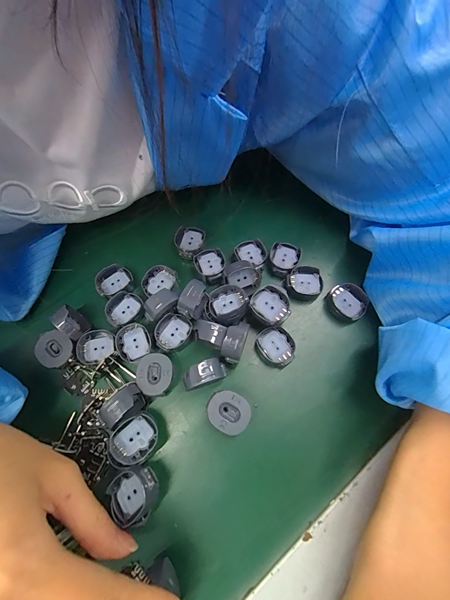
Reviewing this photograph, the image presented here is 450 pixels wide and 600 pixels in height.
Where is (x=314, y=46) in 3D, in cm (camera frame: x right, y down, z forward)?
(4.6, -13.0, 13.9)

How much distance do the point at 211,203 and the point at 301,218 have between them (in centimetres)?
8.6

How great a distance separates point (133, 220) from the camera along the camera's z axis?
0.864ft

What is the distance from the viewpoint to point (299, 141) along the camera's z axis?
0.663ft

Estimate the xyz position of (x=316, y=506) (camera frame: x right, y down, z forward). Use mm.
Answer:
(57, 128, 168)

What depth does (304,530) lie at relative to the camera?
6.47 inches

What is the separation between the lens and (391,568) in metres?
0.116

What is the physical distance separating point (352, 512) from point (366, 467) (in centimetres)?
2.7

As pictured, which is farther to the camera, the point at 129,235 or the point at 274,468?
the point at 129,235

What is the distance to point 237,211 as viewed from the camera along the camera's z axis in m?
0.259

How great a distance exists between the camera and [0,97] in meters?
0.130

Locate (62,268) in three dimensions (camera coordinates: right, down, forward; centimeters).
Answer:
(-14.4, -2.8, 24.1)

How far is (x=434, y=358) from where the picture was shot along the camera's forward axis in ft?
0.420

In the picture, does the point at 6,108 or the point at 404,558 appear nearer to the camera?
the point at 404,558

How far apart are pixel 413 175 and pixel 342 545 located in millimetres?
232

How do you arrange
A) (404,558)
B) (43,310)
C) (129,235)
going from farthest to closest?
1. (129,235)
2. (43,310)
3. (404,558)

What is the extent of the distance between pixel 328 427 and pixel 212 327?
0.340 feet

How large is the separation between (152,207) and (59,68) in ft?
0.452

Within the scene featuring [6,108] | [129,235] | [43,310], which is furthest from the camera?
[129,235]

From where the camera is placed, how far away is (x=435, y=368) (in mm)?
126

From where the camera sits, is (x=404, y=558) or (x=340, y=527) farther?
(x=340, y=527)

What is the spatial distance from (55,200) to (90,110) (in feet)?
0.267

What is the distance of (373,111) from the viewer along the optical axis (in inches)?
5.91
